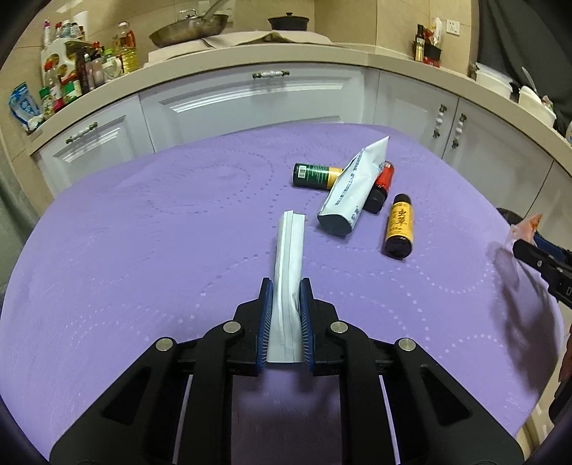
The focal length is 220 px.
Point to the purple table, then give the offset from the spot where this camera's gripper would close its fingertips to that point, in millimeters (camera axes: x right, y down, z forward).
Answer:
(143, 268), offset (-126, -2, 32)

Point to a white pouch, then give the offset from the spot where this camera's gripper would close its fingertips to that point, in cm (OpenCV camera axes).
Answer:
(351, 189), offset (5.5, -7.0, 5.0)

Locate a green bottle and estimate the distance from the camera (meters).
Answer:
(314, 175), 0.223 meters

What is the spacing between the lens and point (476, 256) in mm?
161

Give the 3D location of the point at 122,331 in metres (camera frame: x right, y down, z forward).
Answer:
(-0.126, 0.076, 0.120)

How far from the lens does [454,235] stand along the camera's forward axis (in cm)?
18.2

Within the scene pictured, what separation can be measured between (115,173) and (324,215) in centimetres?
36.5

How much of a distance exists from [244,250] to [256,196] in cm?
7.2

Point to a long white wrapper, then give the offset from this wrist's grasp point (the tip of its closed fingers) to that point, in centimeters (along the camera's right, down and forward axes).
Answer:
(290, 246), offset (0.2, -2.5, 1.4)

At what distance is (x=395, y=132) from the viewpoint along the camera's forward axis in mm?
375

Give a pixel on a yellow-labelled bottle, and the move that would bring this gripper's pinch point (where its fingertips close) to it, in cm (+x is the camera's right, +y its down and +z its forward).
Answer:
(399, 229), offset (9.0, -3.7, 3.1)

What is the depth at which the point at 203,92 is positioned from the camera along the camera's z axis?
0.51 m

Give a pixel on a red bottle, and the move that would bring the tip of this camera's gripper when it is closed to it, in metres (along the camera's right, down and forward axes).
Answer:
(383, 180), offset (0.100, -0.088, 0.080)

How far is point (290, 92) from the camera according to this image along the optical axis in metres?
0.63

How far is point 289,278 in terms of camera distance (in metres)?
0.13

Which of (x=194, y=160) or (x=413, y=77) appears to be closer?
(x=194, y=160)

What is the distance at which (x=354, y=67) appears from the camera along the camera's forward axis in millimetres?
638

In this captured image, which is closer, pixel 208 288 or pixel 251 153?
pixel 208 288

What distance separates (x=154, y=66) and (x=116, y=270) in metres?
0.55

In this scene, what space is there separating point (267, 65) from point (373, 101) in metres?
0.45

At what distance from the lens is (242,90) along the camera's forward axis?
1.842 ft

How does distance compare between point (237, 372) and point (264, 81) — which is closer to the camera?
point (237, 372)

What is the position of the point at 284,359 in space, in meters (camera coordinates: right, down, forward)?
(-0.002, 0.067, 0.102)
